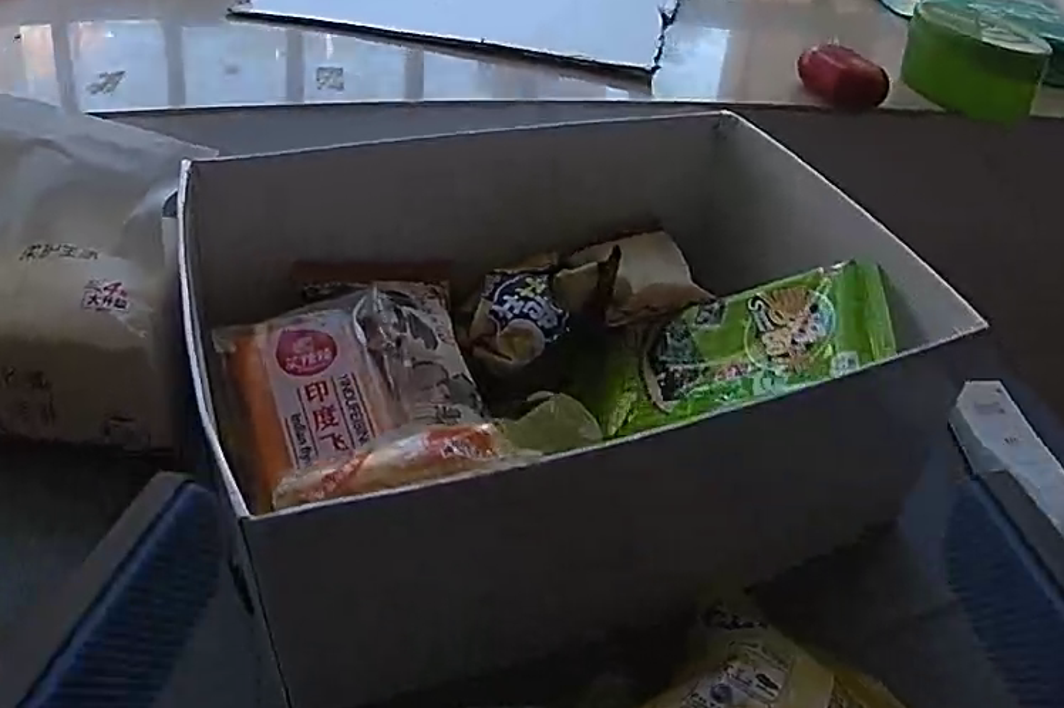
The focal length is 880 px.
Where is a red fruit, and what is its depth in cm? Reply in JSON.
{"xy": [842, 77], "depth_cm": 50.8}
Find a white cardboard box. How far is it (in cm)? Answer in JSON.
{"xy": [579, 565], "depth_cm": 27.5}
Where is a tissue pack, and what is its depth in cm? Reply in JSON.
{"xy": [53, 309], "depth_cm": 32.0}
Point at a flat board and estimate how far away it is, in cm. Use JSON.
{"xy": [465, 3], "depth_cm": 57.2}
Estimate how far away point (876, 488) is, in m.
0.353
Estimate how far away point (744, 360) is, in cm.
37.4
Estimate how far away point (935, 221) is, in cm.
58.2
